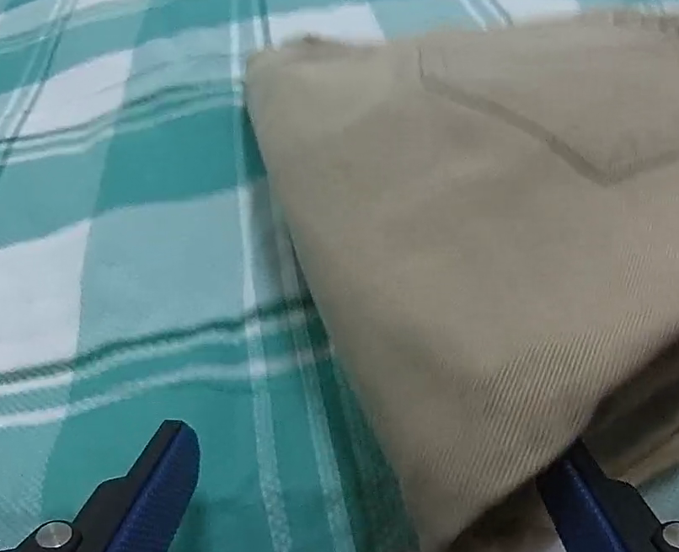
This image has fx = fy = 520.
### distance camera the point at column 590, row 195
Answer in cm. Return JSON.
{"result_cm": 13.6}

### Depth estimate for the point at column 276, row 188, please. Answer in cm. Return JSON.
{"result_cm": 18.0}

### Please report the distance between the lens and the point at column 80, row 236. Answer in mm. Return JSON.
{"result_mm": 225}

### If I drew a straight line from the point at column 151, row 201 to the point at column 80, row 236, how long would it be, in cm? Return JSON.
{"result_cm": 3.8}

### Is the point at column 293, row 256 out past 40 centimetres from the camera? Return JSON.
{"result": false}

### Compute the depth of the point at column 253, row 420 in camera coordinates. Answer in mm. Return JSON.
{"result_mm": 152}

